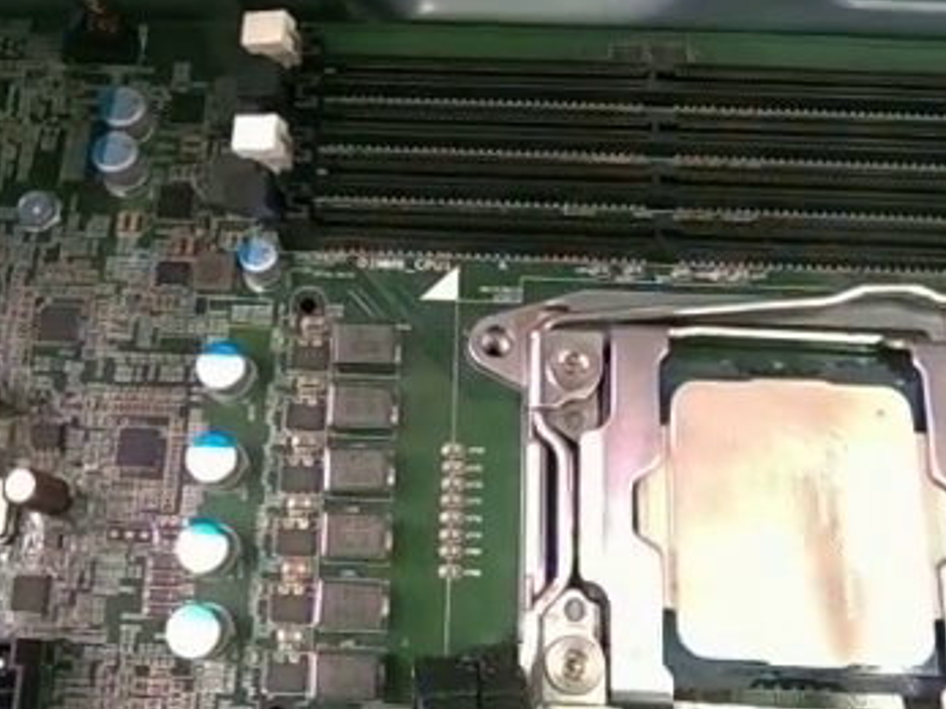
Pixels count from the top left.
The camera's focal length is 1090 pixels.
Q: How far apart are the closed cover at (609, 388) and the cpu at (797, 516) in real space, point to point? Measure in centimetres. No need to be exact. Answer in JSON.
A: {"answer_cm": 3}
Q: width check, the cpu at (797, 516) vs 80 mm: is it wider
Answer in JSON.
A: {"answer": false}
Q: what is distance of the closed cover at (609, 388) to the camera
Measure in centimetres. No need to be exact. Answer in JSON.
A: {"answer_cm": 18}
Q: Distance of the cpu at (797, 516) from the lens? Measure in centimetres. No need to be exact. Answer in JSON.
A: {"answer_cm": 17}
